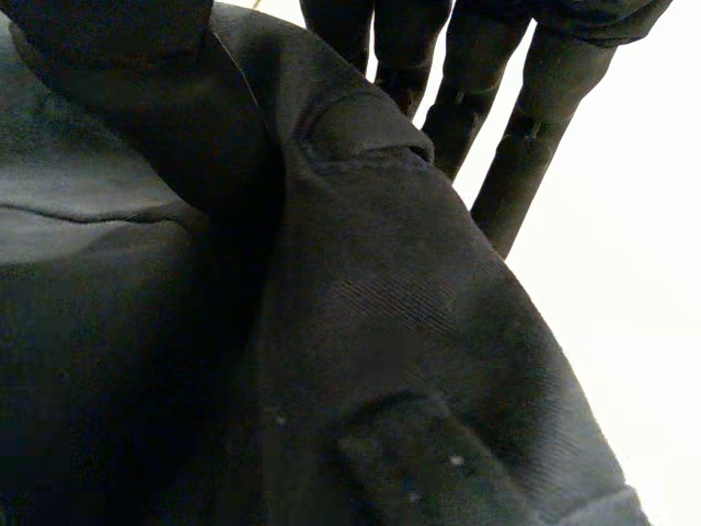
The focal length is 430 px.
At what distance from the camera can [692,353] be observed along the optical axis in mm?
500

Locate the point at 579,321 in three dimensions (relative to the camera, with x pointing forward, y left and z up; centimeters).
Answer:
(55.2, -30.0, -8.0)

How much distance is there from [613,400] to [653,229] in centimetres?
22.0

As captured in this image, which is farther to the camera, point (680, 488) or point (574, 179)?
point (574, 179)

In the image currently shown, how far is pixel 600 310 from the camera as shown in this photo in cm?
54.7

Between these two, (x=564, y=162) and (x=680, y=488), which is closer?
(x=680, y=488)

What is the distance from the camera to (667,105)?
562mm

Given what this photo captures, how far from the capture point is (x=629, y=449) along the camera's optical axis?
1.646 ft

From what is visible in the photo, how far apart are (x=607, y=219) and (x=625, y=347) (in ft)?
0.549

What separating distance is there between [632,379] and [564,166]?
0.294 metres

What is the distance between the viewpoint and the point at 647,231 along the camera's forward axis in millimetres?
544

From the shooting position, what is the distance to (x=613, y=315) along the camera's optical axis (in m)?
0.541

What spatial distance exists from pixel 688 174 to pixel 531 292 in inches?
9.41

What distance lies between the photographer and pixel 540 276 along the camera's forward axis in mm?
581

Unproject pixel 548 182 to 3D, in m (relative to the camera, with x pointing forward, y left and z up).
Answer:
(0.608, -0.285, 0.109)

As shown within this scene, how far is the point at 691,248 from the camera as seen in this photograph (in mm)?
521

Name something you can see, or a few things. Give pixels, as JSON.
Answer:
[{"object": "waistband", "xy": [383, 329]}]
